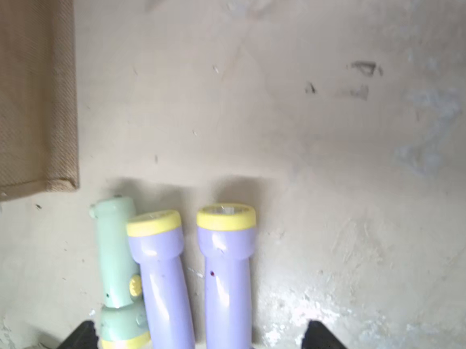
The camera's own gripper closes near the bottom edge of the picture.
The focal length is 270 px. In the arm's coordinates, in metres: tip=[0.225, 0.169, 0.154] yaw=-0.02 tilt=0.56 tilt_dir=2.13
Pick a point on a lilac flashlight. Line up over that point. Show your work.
Lilac flashlight: pixel (226, 221)
Going straight down, the gripper lands at: (258, 252)
Error right in the image ≈ -0.017 m
Error up in the image ≈ 0.028 m
Image right, in the arm's axes = (cos(yaw), sin(yaw)) = (cos(-0.02), sin(-0.02)) = (1.000, -0.020)
Image up, in the arm's axes = (-sin(yaw), cos(yaw)) = (0.020, 1.000)
Move = error right × image right + error up × image up = -0.017 × (1.000, -0.020) + 0.028 × (0.020, 1.000) = (-0.016, 0.028) m
New position = tip + move = (0.225, 0.169) + (-0.016, 0.028) = (0.209, 0.197) m
Distance to move = √((-0.016)² + 0.028²) = 0.032 m
Lined up already (within 0.02 m)? 0.032 ≥ 0.02, so no
